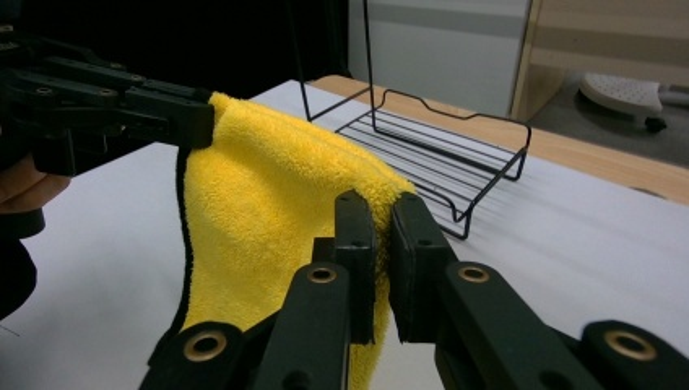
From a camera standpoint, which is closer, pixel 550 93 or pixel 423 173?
pixel 423 173

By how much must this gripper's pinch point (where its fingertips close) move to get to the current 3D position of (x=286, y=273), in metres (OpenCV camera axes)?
(-0.033, 0.027, 0.038)

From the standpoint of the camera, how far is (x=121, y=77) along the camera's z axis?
7.25 inches

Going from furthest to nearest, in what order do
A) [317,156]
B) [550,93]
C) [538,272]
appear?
[550,93], [538,272], [317,156]

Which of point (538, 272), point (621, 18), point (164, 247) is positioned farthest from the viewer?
point (621, 18)

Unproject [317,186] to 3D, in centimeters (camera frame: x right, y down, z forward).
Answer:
(-1.0, -0.3, 13.3)

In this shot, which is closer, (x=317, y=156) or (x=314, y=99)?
(x=317, y=156)

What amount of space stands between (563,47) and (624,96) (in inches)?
18.22

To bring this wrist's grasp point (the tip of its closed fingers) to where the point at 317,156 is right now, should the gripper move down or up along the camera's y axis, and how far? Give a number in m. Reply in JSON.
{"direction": "up", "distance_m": 0.021}

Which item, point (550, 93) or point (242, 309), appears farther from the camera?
point (550, 93)

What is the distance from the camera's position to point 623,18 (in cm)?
107.7

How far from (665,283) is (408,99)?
16.42 inches

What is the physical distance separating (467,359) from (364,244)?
0.030 m

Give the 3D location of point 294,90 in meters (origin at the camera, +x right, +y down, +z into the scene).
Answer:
(-0.087, -0.186, 0.629)

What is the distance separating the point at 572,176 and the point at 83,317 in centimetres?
48.2

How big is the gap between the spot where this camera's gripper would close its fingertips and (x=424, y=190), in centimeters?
27.4

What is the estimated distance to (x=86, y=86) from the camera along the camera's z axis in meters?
0.162

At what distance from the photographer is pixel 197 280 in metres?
0.186

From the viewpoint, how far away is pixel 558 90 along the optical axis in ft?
5.744

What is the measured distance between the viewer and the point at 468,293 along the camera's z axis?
0.208 ft

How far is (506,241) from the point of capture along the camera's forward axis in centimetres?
31.0

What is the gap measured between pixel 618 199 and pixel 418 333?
0.355 m

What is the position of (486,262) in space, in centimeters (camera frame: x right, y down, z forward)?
(12.0, 5.7, 29.5)

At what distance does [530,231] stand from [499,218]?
0.028 m

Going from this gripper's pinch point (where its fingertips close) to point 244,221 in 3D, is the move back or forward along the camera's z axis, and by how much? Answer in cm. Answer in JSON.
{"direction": "forward", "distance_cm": 5.3}

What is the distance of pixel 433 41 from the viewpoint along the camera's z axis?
60.04 inches

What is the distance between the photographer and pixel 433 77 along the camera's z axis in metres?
1.619
